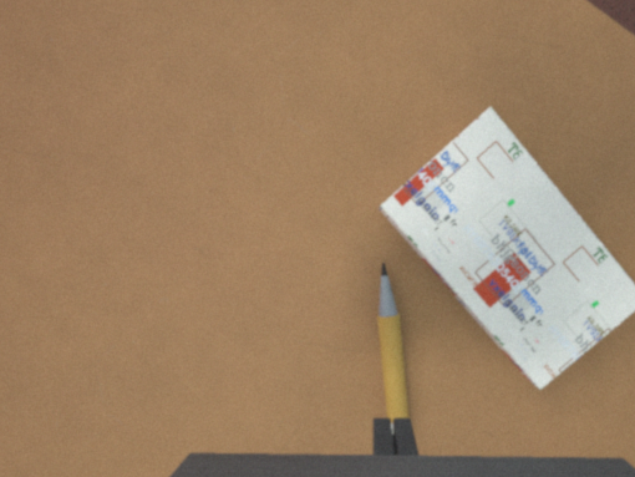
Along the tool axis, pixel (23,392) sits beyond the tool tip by 111mm.
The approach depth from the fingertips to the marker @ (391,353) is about 102mm.
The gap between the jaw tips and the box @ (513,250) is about 143mm.
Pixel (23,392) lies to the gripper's left.
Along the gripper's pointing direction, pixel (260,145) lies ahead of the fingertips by 114mm.
